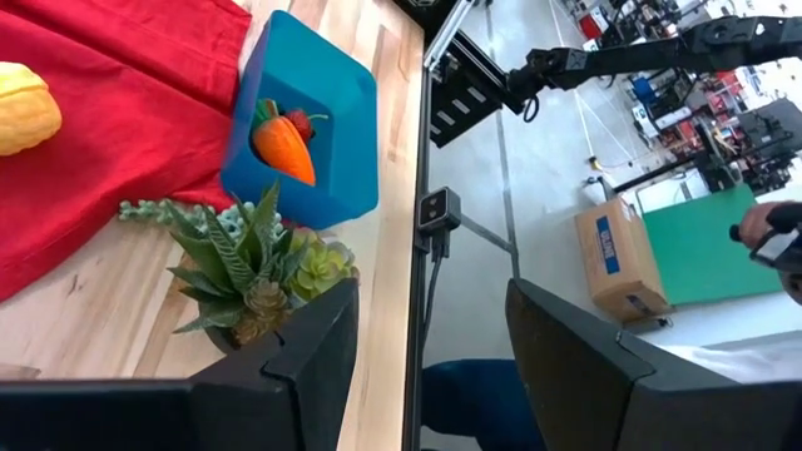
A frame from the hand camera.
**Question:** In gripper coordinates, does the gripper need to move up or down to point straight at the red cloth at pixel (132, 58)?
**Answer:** Up.

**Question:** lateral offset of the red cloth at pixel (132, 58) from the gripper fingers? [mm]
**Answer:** 232 millimetres left.

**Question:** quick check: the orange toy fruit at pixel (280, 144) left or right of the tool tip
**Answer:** Left.

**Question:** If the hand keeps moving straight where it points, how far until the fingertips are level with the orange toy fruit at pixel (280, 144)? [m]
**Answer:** About 0.267 metres.

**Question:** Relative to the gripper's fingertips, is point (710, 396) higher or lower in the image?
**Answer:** Lower.

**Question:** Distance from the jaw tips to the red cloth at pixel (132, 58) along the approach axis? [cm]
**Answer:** About 25.9 centimetres.

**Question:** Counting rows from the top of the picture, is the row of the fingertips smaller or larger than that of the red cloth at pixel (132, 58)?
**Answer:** Larger.

